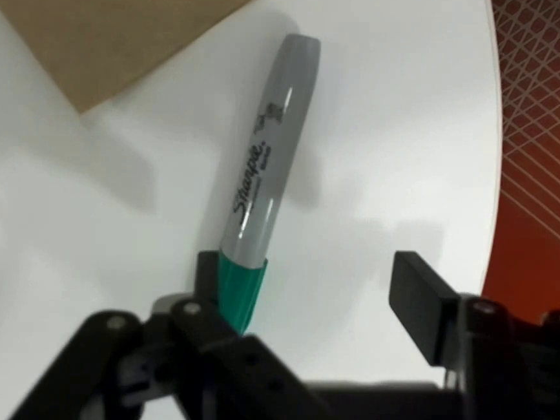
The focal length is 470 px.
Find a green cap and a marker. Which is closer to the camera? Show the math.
Green cap: at (238, 279), depth ≈ 20.4 cm
Marker: at (290, 83), depth ≈ 18.1 cm
Comparison: 18.1 < 20.4
Closer: marker
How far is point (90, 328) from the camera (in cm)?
11.2
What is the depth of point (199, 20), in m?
0.17
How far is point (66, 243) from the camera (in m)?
0.21
